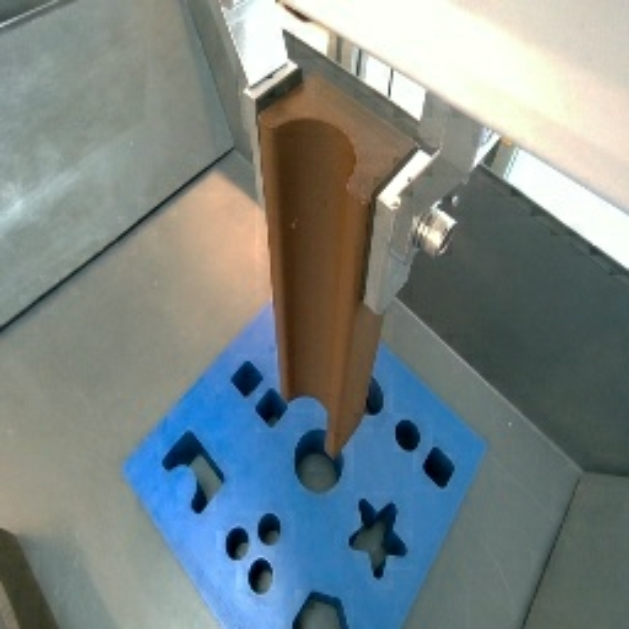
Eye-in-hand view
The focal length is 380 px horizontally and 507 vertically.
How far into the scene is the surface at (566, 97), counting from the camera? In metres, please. Roughly 0.064 metres.
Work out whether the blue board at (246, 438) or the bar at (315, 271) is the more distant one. That would be the blue board.
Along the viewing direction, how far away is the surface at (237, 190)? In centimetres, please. Roughly 54.2 centimetres.
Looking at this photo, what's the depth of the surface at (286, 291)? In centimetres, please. That's 16.8 centimetres.
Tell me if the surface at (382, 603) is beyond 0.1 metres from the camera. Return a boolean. true
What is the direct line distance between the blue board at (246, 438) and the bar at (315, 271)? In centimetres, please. Looks like 21.2 centimetres.
